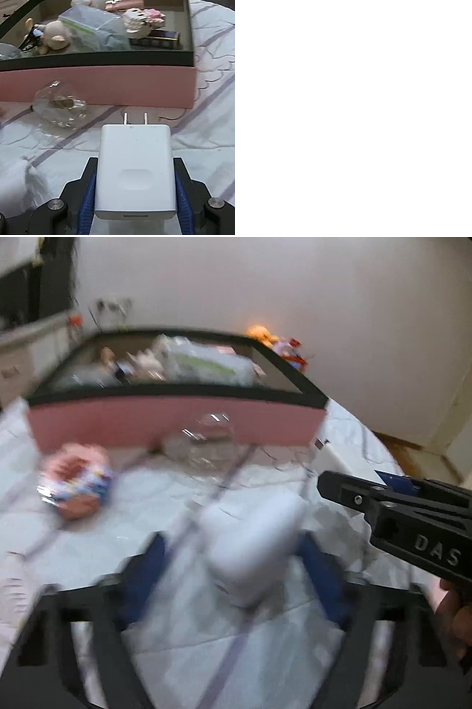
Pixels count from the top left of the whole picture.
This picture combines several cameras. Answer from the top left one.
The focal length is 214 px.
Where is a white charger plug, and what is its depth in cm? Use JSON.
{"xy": [136, 171], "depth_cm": 10.0}
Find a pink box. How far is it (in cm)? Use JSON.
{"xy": [82, 81], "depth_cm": 18.5}
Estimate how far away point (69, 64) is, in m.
0.174
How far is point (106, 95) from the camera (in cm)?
19.3
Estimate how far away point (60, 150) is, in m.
0.176
